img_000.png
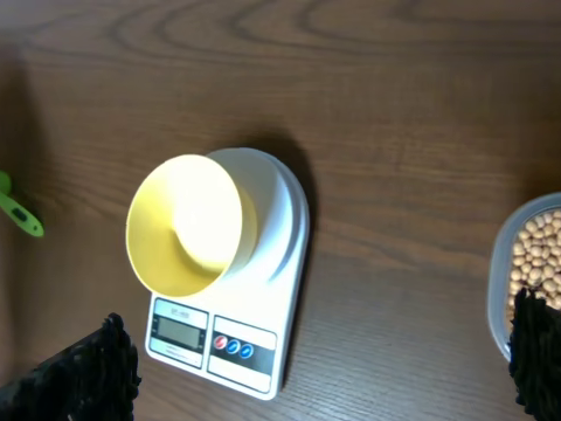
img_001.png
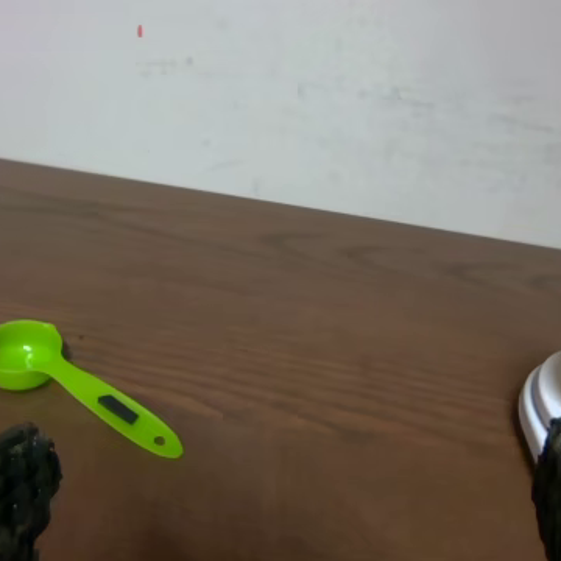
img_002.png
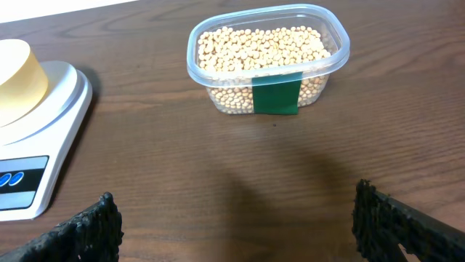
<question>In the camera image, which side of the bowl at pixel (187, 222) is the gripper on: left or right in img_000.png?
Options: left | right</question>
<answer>right</answer>
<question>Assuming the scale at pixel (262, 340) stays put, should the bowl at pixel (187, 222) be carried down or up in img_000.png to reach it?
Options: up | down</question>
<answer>down</answer>
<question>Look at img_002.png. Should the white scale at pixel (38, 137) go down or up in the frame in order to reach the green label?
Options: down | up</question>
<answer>up</answer>
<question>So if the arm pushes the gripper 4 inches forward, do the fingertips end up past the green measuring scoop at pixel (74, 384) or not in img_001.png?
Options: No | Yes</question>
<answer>No</answer>
